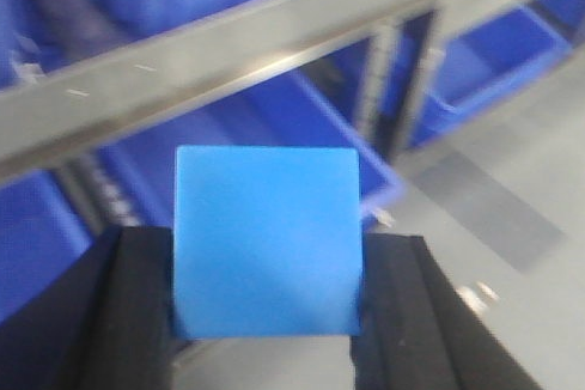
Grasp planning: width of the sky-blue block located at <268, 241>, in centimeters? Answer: 3.7 cm
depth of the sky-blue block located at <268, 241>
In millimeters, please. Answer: 117 mm
